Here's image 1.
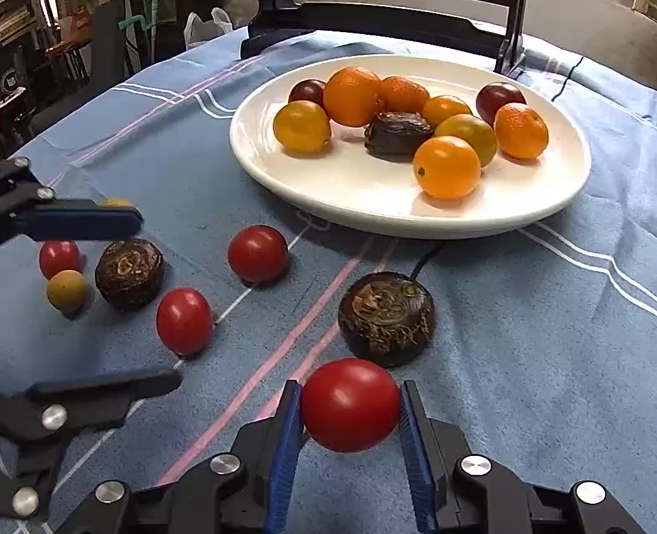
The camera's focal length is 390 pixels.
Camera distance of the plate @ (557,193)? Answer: 191mm from the camera.
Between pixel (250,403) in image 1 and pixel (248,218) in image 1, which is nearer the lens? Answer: The nearer one is pixel (250,403) in image 1.
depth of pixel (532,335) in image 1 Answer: Around 163mm.
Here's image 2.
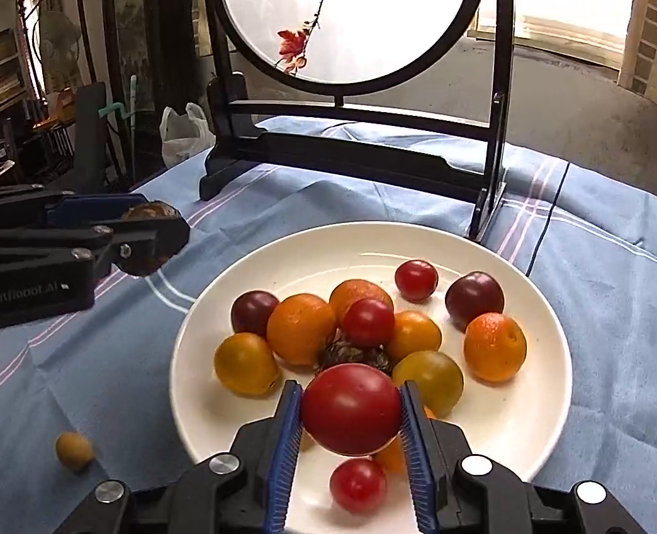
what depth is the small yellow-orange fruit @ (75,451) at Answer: 193mm, roughly.
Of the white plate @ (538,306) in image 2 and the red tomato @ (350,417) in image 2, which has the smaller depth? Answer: The red tomato, I think.
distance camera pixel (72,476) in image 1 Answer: That's 129mm.
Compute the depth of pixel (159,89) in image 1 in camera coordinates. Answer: 418mm, roughly.
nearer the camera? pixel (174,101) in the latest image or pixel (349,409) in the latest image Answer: Pretty sure it's pixel (349,409) in the latest image.
